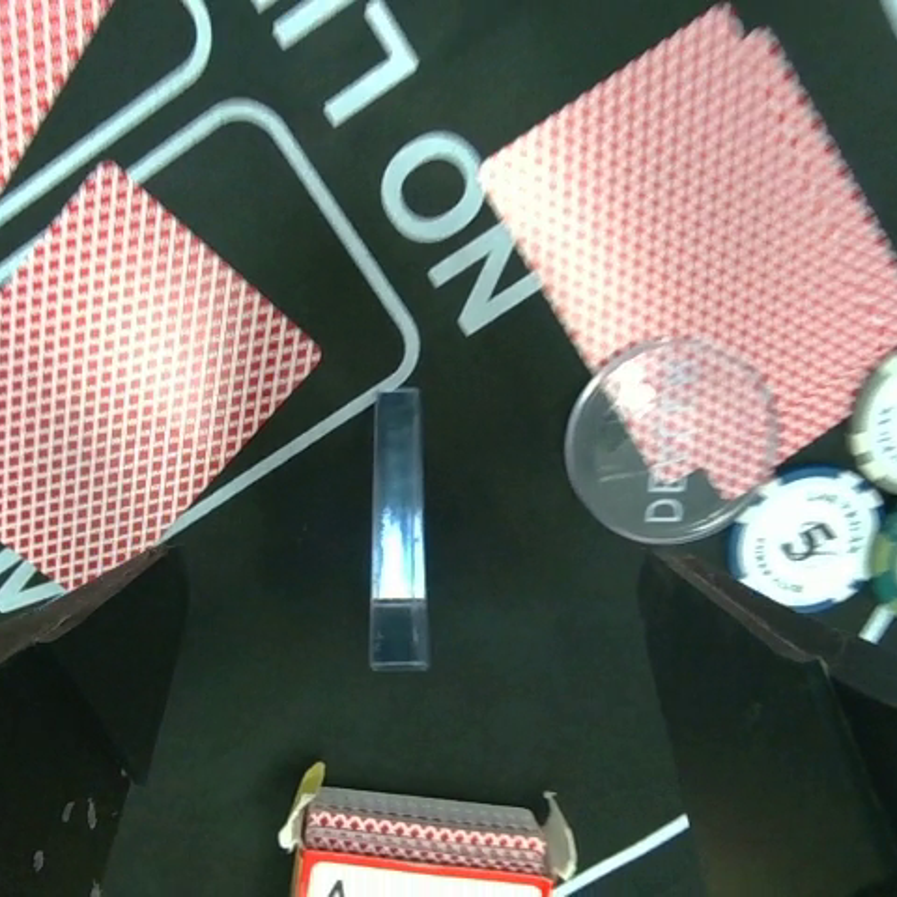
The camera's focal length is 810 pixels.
Along the gripper's pointing direction, the thin playing card at (128, 363) lies ahead of the fingertips by 5cm.
